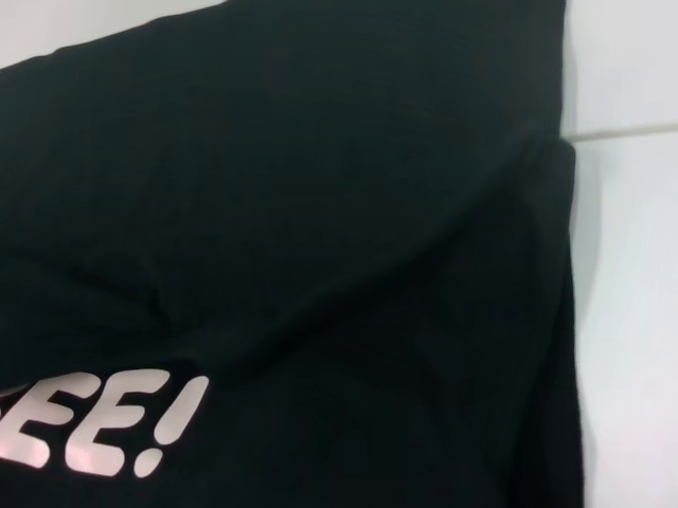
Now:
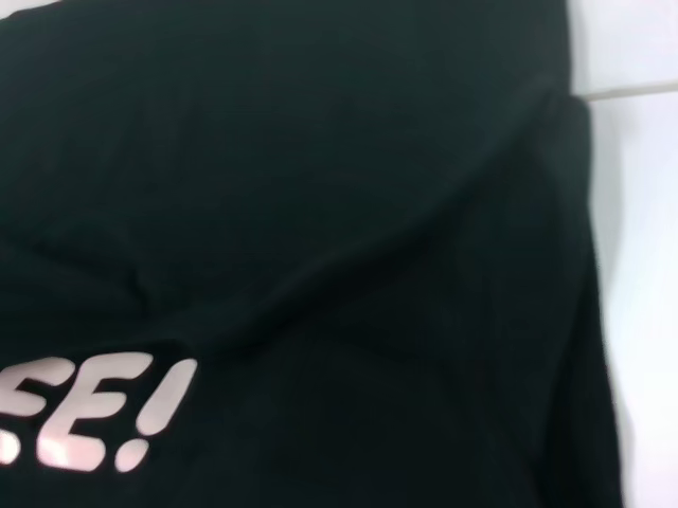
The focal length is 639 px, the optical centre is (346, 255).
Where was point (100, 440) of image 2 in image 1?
[120, 449]
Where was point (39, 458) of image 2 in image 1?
[66, 464]
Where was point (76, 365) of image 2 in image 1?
[102, 380]
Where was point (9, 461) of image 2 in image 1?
[39, 466]
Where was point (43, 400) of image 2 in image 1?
[71, 411]
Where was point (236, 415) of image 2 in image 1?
[242, 428]
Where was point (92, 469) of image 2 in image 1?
[113, 474]
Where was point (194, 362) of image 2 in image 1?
[206, 379]
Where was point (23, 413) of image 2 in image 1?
[54, 422]
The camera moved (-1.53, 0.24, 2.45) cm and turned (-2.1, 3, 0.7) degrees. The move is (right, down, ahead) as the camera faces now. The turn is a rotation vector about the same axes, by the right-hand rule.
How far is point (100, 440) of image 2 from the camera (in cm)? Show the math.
Same point in image 1: (120, 449)
Lens distortion: small
With the camera's turn undone = (120, 449) rotated by (2.1, -3, -0.7) degrees = (87, 430)
Shift in x = 87 - 100 = -13 px
Pixels from centre = 87 - 346 = -259 px
Depth = (focal length * move right - pixels from centre * move ahead) / shift = (639 * (-1.53) - (-259) * 2.45) / (-13) = (-977.67 - (-634.55)) / (-13) = -343.12 / (-13) = 26.4 cm
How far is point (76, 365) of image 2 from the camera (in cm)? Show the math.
Same point in image 1: (102, 380)
Lens distortion: small
With the camera's turn undone = (102, 380) rotated by (2.1, -3, -0.7) degrees = (66, 361)
Shift in x = 66 - 76 = -10 px
Pixels from centre = 66 - 346 = -280 px
Depth = (focal length * move right - pixels from centre * move ahead) / shift = (639 * (-1.53) - (-280) * 2.45) / (-10) = (-977.67 - (-686)) / (-10) = -291.67 / (-10) = 29.2 cm
